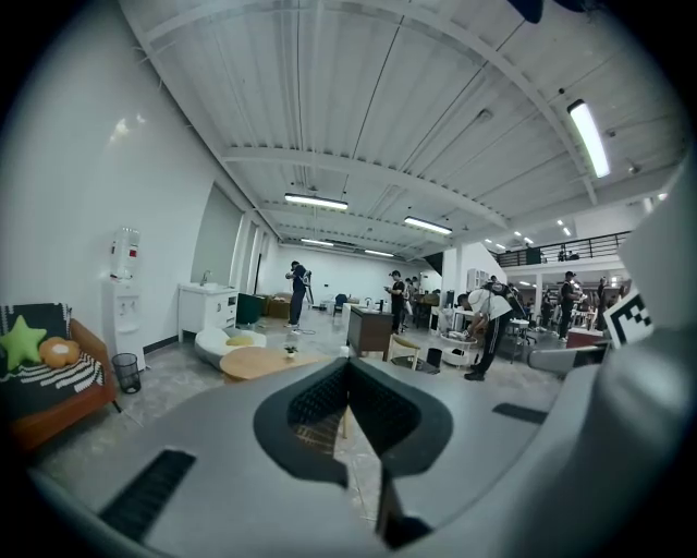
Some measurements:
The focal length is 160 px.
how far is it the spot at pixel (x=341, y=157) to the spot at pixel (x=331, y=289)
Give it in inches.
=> about 145.5 in
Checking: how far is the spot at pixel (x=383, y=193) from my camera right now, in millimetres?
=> about 2876 mm
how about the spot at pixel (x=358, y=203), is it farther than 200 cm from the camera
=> yep
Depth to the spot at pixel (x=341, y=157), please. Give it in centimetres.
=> about 204.4 cm
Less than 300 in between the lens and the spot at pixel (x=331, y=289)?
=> yep
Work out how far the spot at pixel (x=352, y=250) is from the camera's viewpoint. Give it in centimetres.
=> about 515.4 cm
